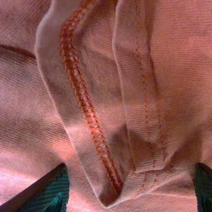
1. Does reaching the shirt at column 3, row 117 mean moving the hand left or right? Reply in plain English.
Aligning the TCP with the shirt at column 3, row 117 requires a shift to the left.
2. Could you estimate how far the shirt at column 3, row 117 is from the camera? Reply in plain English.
As far as I can tell, the shirt at column 3, row 117 is 0.080 m from the camera.
